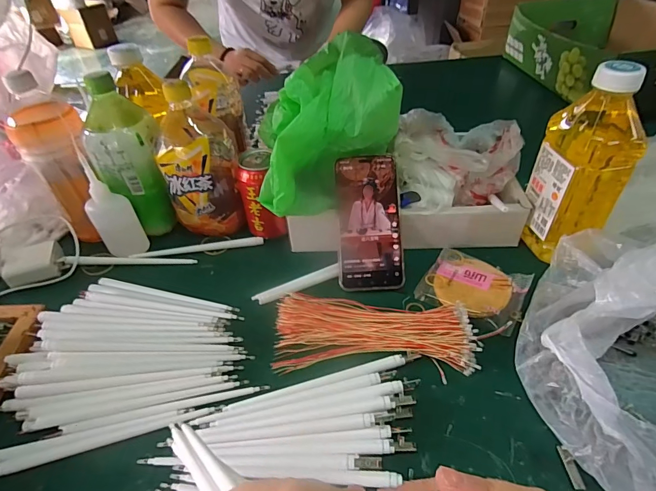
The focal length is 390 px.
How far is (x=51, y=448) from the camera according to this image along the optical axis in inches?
13.86

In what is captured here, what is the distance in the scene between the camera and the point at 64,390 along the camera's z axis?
37.2 cm

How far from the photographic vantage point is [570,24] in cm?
102.8

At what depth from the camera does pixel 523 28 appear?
0.921 meters

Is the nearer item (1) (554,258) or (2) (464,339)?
(2) (464,339)

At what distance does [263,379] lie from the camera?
0.396 metres

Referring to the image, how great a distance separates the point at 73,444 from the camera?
1.163 ft

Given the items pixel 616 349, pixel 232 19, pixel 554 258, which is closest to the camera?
pixel 616 349

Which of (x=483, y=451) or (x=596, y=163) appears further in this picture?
(x=596, y=163)

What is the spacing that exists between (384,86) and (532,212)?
0.833 ft

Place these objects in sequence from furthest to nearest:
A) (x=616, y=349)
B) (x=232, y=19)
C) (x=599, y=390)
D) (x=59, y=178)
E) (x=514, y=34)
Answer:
(x=232, y=19) → (x=514, y=34) → (x=59, y=178) → (x=616, y=349) → (x=599, y=390)

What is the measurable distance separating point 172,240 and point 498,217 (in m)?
0.449

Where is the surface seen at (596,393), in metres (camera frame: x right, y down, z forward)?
(0.215, 0.119, 0.312)

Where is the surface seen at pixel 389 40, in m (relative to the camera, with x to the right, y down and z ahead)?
(0.380, -1.261, 2.399)

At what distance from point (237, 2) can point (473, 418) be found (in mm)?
1142

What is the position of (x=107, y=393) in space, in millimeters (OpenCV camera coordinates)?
(-214, 144, 380)

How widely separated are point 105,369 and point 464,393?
351mm

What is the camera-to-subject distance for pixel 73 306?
0.468 m

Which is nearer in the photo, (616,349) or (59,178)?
(616,349)

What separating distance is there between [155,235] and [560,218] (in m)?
0.529

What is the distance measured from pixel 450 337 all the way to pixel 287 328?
6.76 inches

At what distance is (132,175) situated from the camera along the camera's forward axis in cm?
49.9

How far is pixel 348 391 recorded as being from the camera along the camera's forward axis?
1.218 feet
